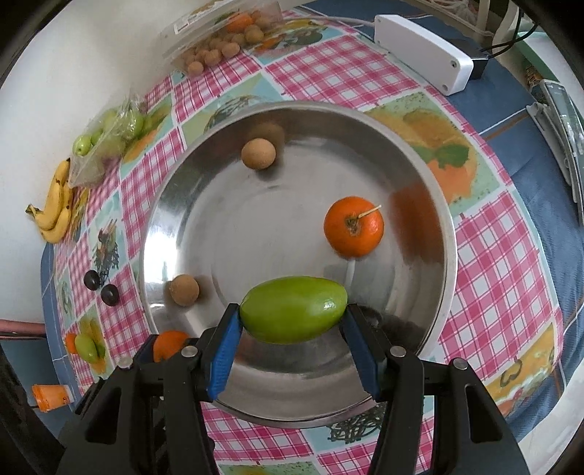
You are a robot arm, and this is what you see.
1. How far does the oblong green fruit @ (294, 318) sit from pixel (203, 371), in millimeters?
51 mm
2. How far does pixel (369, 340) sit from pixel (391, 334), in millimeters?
59 mm
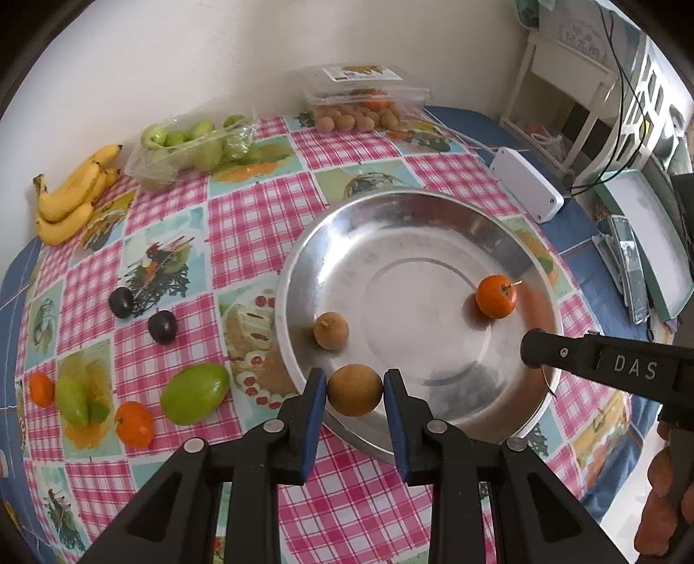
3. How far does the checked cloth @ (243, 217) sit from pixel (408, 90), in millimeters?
281 mm
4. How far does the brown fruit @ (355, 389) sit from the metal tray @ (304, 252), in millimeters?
122 mm
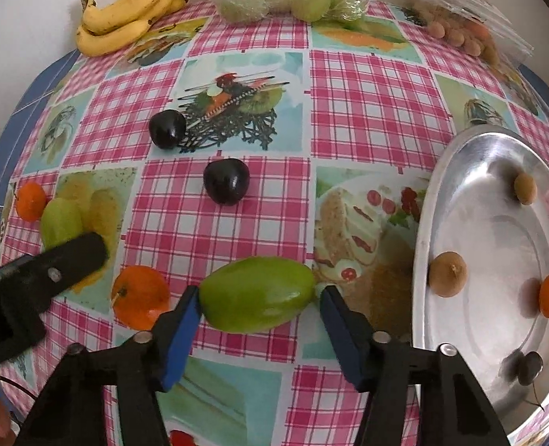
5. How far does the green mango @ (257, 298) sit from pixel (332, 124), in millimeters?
128 mm
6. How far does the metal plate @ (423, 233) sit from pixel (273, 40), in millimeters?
220 mm
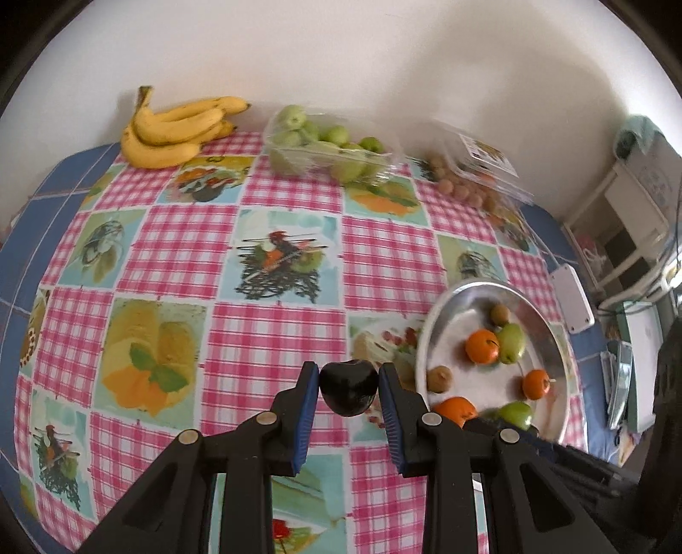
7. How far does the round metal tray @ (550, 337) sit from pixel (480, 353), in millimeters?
135 mm
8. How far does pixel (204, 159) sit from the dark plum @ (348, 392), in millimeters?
392 mm
